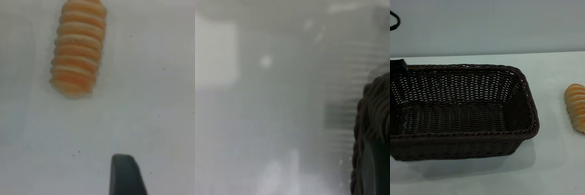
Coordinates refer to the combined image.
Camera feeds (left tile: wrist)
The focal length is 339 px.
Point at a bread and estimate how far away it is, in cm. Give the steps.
Pixel: (78, 43)
Endpoints: (54, 41), (102, 49)
Size in pixels = √((102 - 54)² + (49 - 41)²) = 49 px
Actual size ≈ 6.2 cm
Distance from the camera = focal length × actual size / size in pixels = 339 × 6.2 / 49 = 42.9 cm
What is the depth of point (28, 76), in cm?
46.2
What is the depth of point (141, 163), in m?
0.404
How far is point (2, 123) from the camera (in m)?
0.441
